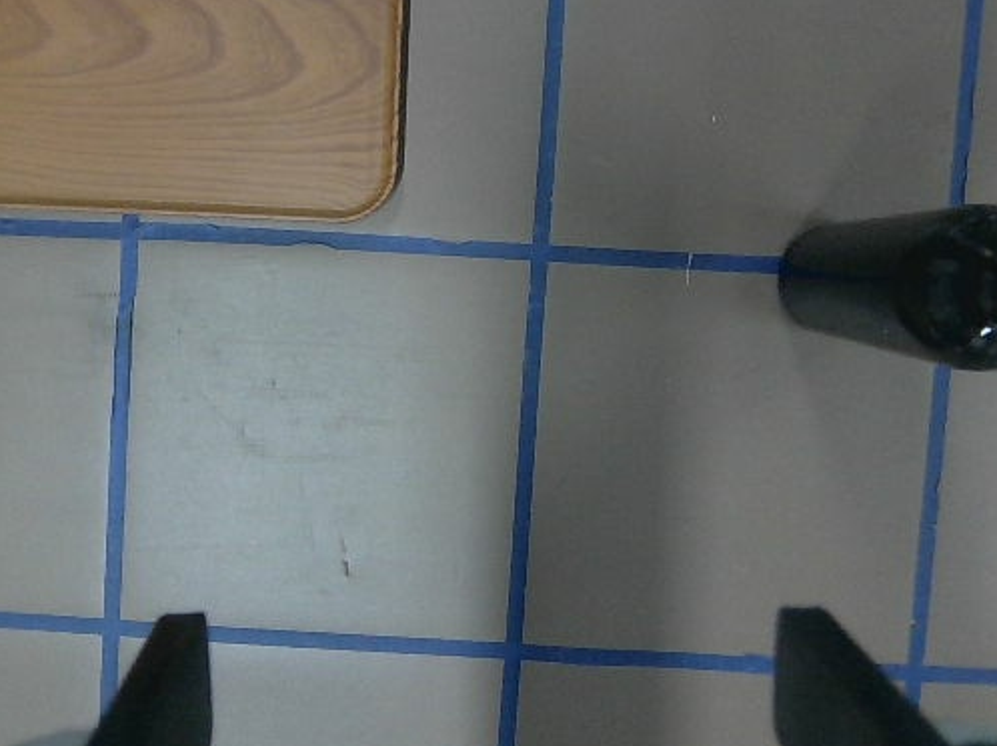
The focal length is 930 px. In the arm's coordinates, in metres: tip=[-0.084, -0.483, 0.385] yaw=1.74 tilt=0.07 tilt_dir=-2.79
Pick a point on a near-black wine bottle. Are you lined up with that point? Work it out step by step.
Near-black wine bottle: pixel (949, 285)
Spot straight below the gripper: (444, 374)
Gap right in the image ≈ 0.204 m
Gap up in the image ≈ 0.053 m
Image right, in the arm's axes = (cos(yaw), sin(yaw)) = (cos(1.74), sin(1.74)) = (-0.168, 0.986)
Image up, in the arm's axes = (-sin(yaw), cos(yaw)) = (-0.986, -0.168)
Move = gap right × image right + gap up × image up = 0.204 × (-0.168, 0.986) + 0.053 × (-0.986, -0.168) = (-0.087, 0.192) m
Target = tip + move = (-0.084, -0.483) + (-0.087, 0.192) = (-0.171, -0.291) m
Length of the move = √((-0.087)² + 0.192²) = 0.211 m
Lined up (within 0.02 m)? 0.211 ≥ 0.02, so no
